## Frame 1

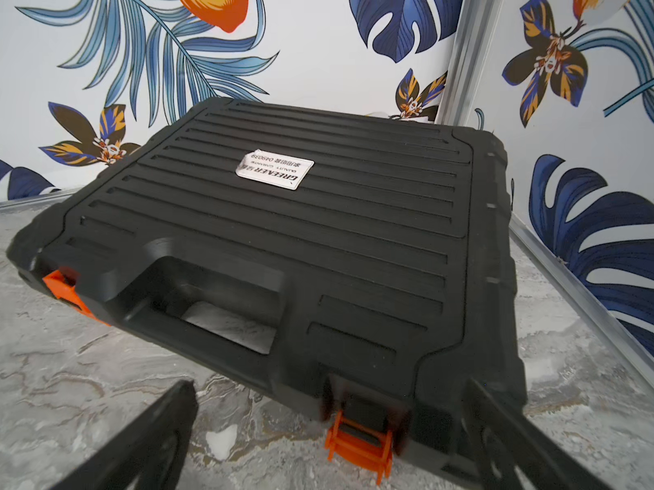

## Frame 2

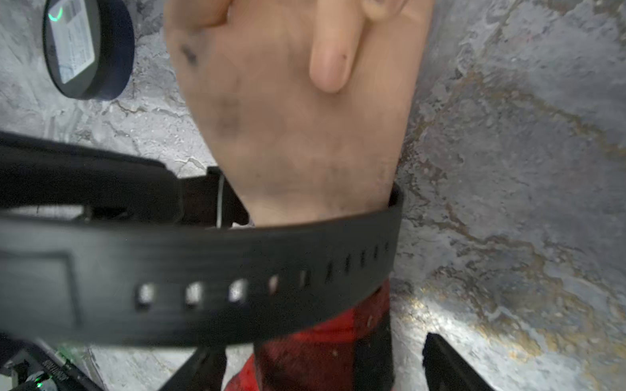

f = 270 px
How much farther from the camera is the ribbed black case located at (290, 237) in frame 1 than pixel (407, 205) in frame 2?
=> 7.1 cm
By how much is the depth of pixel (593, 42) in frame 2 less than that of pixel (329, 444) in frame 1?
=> 6.0 cm
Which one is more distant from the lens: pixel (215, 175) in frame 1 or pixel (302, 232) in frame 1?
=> Pixel (215, 175) in frame 1
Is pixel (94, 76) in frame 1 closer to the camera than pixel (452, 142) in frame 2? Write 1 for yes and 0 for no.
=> 0
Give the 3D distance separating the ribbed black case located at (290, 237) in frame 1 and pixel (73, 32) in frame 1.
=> Around 36.6 cm
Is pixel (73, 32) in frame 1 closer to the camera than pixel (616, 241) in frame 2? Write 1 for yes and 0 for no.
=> 0
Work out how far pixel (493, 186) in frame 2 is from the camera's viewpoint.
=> Around 11.0 cm
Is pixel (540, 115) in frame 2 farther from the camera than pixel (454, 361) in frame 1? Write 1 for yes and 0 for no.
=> 0
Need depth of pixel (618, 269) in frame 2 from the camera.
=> Around 9.4 cm
